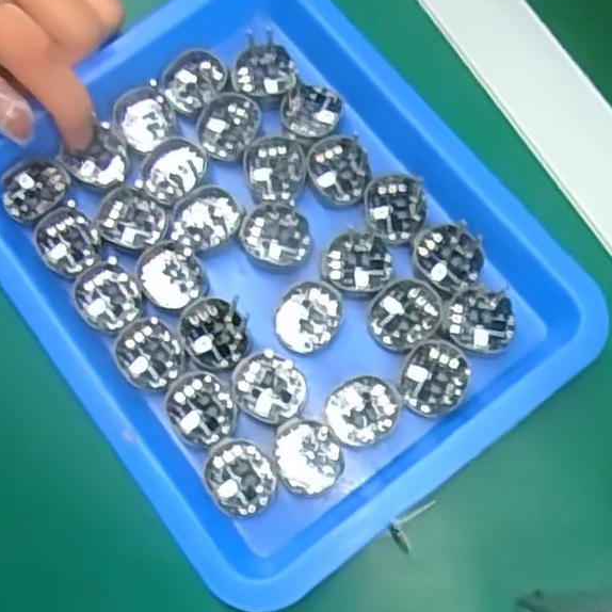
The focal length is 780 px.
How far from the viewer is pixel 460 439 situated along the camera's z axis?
0.280 metres

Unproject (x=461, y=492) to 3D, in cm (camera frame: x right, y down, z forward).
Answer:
(6.3, 7.5, 31.7)

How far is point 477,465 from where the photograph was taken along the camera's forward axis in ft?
1.053

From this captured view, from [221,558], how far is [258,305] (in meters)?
0.096

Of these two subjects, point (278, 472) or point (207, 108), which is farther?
point (207, 108)

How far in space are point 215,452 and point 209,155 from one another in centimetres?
12.3

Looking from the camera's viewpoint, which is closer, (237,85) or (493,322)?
(493,322)

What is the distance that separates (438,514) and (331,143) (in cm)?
15.6

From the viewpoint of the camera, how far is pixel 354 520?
0.274 metres

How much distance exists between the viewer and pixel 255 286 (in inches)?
12.26

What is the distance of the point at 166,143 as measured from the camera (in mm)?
324

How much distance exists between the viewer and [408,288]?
30.4cm

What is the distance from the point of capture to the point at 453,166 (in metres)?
0.304

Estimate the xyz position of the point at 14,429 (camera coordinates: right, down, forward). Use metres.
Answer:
(-0.130, 0.055, 0.343)

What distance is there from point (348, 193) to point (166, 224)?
0.246ft

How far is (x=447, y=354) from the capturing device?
300 millimetres

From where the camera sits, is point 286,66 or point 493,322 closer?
point 493,322

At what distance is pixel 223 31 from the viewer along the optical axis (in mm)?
330

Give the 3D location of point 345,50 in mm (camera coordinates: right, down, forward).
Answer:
(16, -104, 318)

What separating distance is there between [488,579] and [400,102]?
18.9 centimetres
